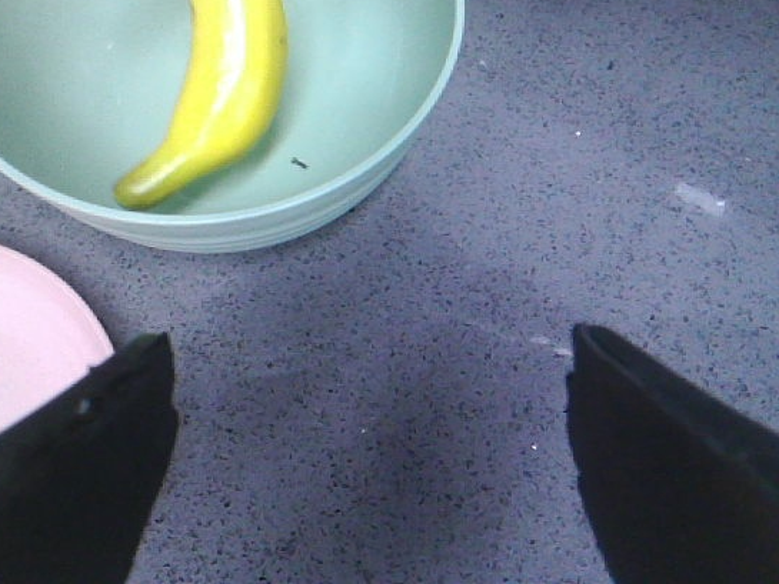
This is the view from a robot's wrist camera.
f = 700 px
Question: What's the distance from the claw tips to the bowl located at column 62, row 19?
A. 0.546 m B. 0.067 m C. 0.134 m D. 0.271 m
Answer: D.

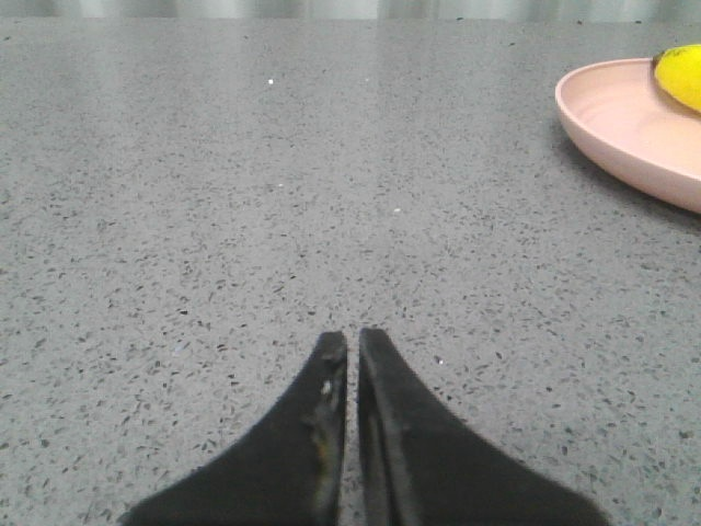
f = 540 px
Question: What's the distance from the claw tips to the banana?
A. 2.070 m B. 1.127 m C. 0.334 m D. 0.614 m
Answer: C.

